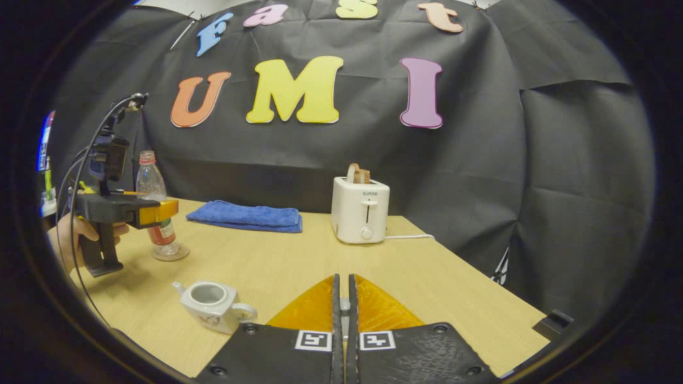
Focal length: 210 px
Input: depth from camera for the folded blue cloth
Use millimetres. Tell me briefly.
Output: The camera is 574 mm from the folded blue cloth.
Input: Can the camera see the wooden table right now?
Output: yep
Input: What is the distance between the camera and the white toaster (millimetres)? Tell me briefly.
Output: Estimated at 489 mm.
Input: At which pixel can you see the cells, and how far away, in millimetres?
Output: The camera can't see the cells from here.
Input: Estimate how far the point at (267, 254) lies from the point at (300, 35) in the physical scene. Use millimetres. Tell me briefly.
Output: Roughly 944 mm in a straight line.
